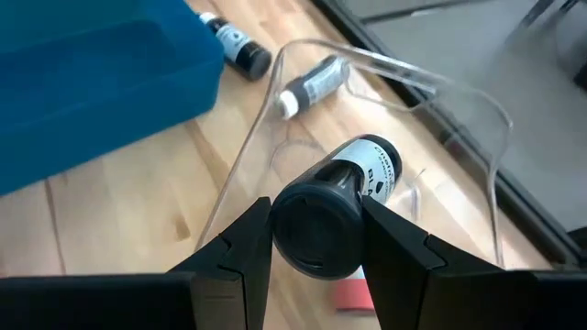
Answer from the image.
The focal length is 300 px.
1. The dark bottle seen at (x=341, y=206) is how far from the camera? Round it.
approx. 9 cm
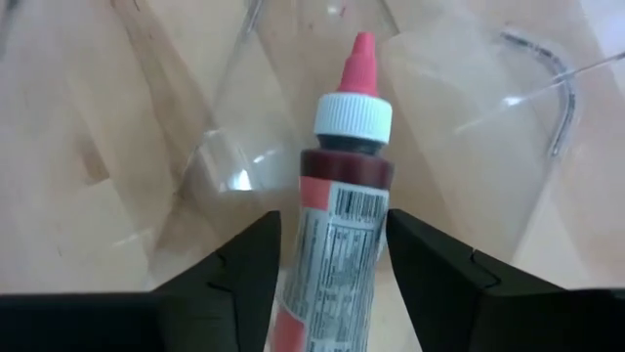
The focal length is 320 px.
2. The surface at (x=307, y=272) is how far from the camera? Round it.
approx. 10 cm
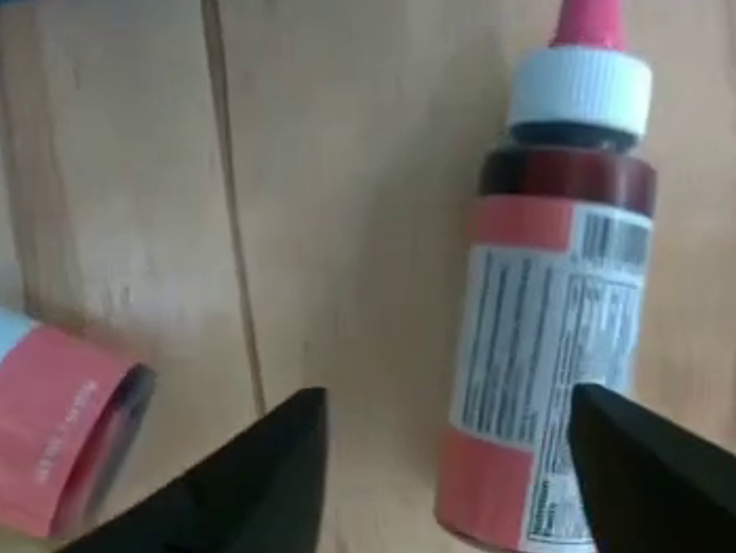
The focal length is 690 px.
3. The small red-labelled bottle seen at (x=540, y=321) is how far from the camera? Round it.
approx. 12 cm
